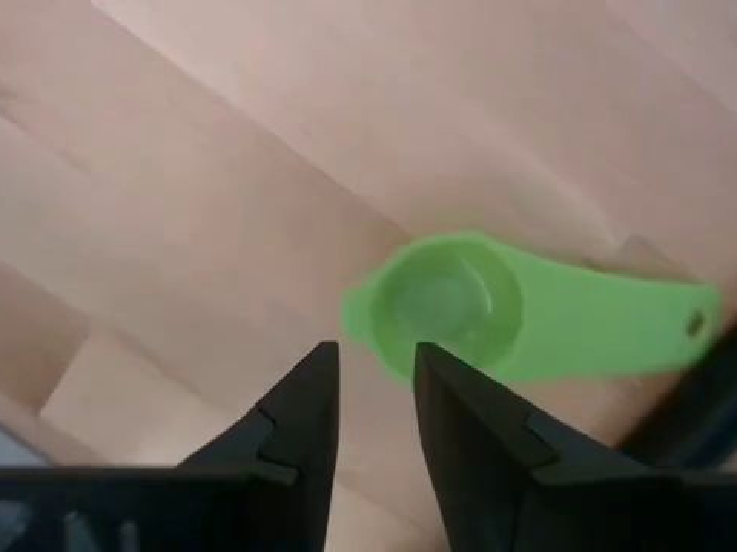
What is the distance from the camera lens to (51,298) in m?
0.172

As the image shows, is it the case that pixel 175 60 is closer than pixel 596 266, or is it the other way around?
pixel 175 60

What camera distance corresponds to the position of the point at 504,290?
167mm

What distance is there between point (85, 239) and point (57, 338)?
1.57 inches

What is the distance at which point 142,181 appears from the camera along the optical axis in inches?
6.47

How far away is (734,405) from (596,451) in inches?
6.28

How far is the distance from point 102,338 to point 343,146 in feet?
0.370

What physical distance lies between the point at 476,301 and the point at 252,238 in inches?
3.16

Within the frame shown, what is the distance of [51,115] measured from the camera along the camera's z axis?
0.514 feet

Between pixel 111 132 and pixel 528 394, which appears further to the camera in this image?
pixel 528 394

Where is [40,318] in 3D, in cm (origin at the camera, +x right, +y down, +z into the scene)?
(-12.1, 1.6, 17.3)

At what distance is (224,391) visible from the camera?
0.186 metres

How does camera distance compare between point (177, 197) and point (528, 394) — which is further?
point (528, 394)

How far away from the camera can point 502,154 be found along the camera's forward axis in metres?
0.172

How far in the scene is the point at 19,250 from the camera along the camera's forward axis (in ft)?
0.547

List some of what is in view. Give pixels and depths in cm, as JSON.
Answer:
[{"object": "green measuring cup", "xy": [519, 312], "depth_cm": 16.7}]

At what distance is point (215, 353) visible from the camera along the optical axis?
0.182 meters

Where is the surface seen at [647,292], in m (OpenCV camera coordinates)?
(0.094, 0.005, 0.174)
